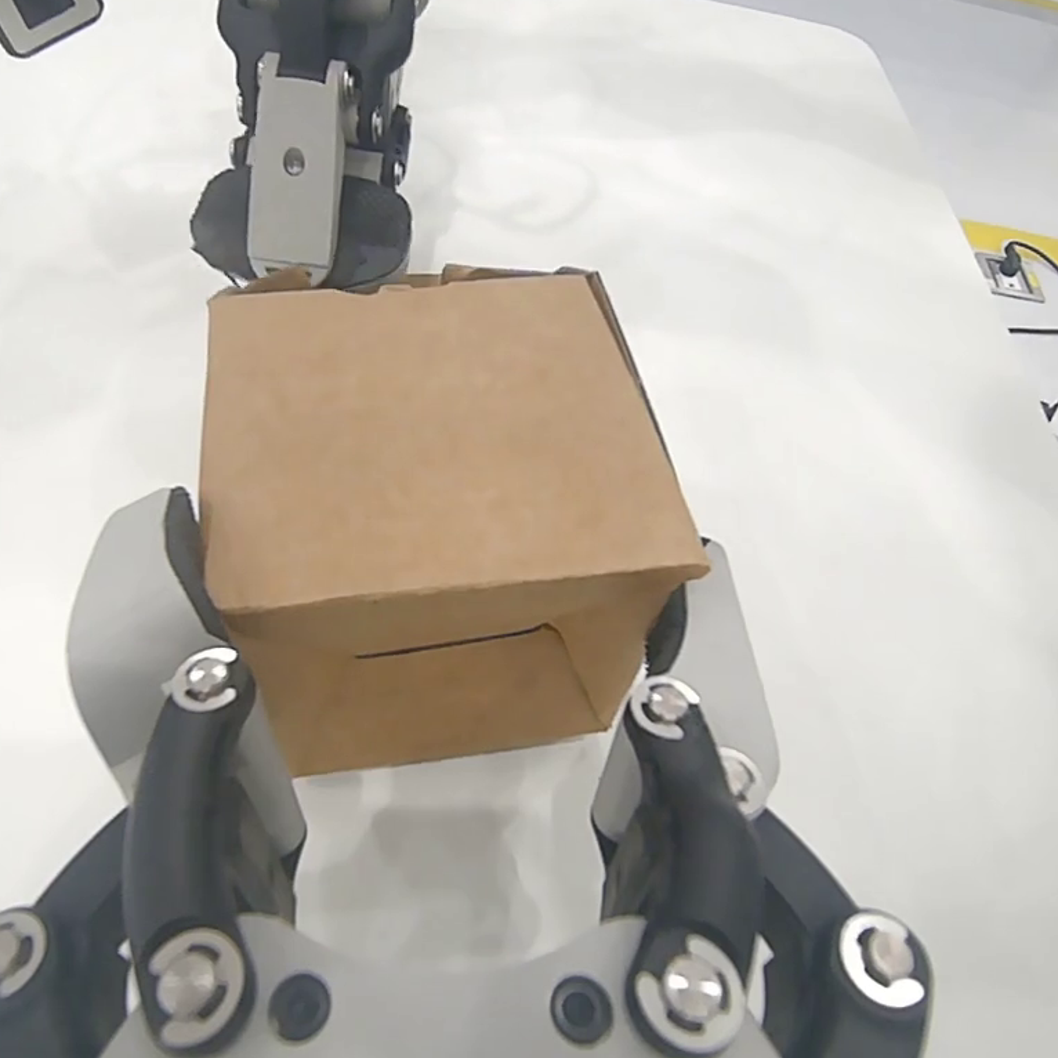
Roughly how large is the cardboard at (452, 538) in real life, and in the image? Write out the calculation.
True size ≈ 10.5 cm
Edges: (423, 278), (477, 751)
Apparent size = √((477 − 423)² + (751 − 278)²) = 476 px
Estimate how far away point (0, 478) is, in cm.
20.3
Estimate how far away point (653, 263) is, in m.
0.281
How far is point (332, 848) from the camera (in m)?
0.156
